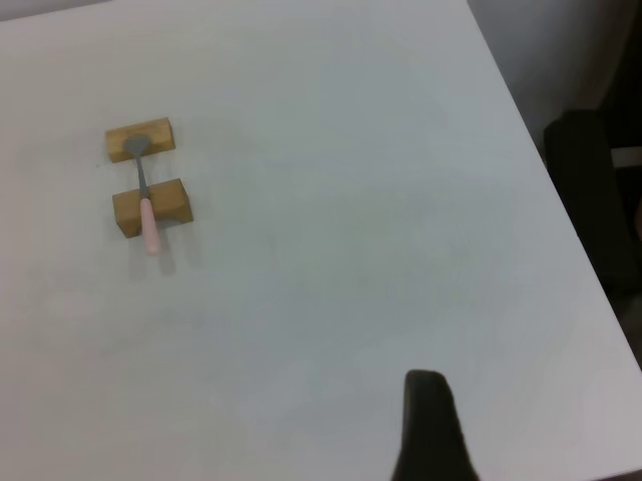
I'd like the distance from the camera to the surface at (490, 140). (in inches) The camera is 23.0 inches from the surface at (490, 140).
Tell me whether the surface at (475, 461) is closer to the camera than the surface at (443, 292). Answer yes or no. yes
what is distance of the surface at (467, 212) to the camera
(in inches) 21.5 inches or so.
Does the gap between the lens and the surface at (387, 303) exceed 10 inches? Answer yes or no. yes
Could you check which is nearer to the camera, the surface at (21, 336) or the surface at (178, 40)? It's the surface at (21, 336).
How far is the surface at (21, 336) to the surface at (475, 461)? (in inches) It comes to 14.6 inches.
